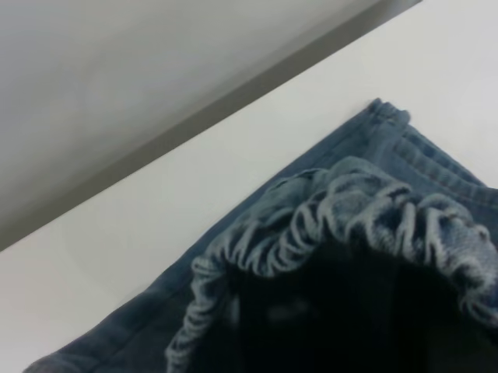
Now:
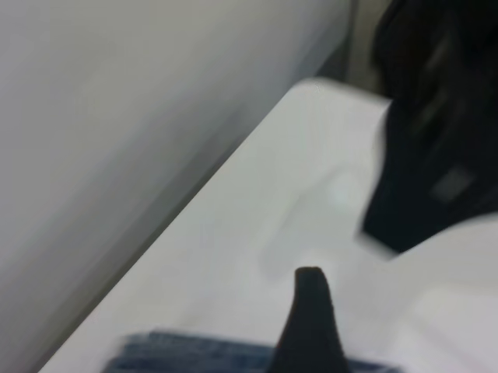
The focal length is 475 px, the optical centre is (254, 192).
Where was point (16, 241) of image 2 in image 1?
[237, 35]
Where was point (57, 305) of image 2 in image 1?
[222, 101]
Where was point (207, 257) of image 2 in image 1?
[403, 101]
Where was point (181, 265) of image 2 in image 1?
[383, 100]
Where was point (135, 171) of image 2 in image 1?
[322, 10]
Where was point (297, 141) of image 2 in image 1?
[477, 34]
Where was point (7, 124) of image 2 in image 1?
out of view
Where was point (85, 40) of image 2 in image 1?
out of view
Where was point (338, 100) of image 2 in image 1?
out of view
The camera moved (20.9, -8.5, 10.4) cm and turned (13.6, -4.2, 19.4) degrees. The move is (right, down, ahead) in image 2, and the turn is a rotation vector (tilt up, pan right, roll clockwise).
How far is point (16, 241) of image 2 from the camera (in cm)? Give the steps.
Match in image 1: (237, 35)
Lens distortion: small
Corrected for the turn = (237, 35) rotated by (-13.6, 4.2, -19.4) degrees = (241, 159)
Parallax in x = 241 - 16 = 225 px
Pixels from centre = 241 - 254 = -13 px
Depth = (focal length × move right - pixels from centre × move ahead) / parallax = (475 × 20.9 - (-13) × 10.4) / 225 = (9927.5 - (-135.2)) / 225 = 10062.7 / 225 = 44.7 cm
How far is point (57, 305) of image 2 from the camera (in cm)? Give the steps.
Match in image 1: (222, 101)
Lens distortion: small
Corrected for the turn = (222, 101) rotated by (-13.6, 4.2, -19.4) degrees = (247, 223)
Parallax in x = 247 - 57 = 190 px
Pixels from centre = 247 - 254 = -7 px
Depth = (focal length × move right - pixels from centre × move ahead) / parallax = (475 × 20.9 - (-7) × 10.4) / 190 = (9927.5 - (-72.8)) / 190 = 10000.3 / 190 = 52.6 cm
